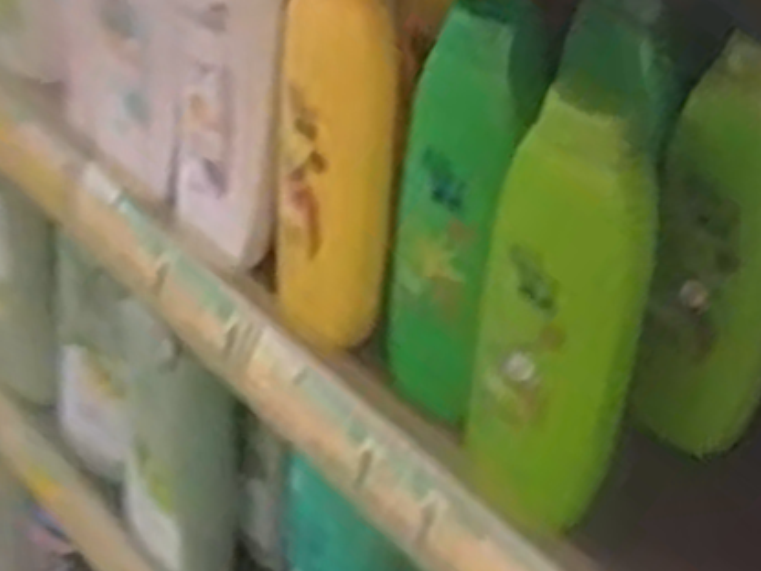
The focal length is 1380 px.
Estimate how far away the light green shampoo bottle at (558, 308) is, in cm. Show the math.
Edge pixels: (604, 101), (521, 523)
True span ≈ 14.4 cm
Span in the image = √((604 - 521)² + (523 - 101)²) = 430 px
Distance from the camera = focal length × true span / span in the image = 1380 × 14.4 / 430 = 46.2 cm
